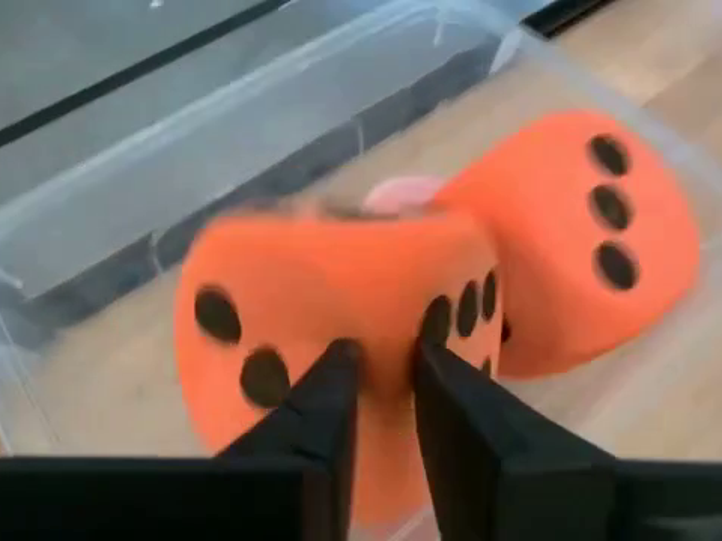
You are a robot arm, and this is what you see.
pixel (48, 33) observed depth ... 1615 millimetres
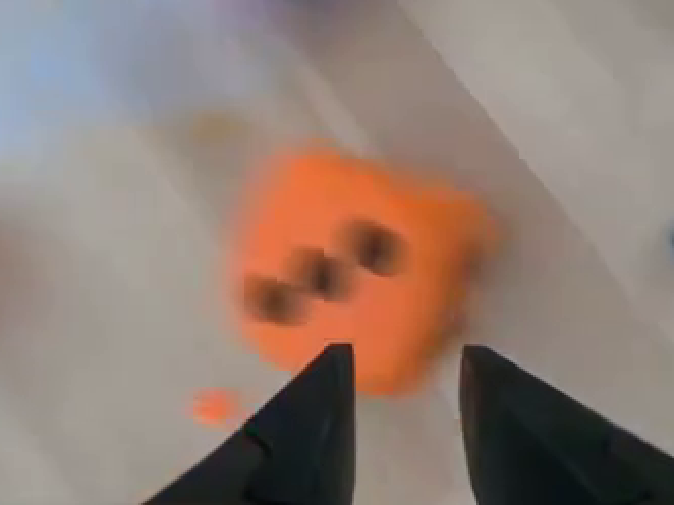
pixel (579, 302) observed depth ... 275 millimetres
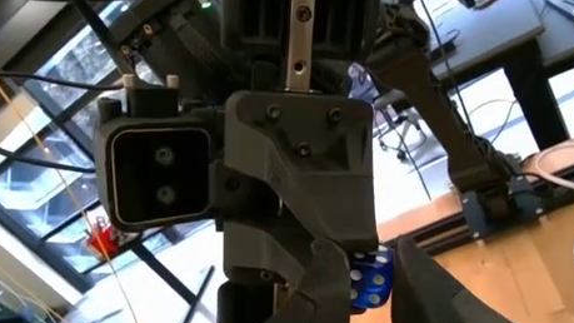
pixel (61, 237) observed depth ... 3753 millimetres
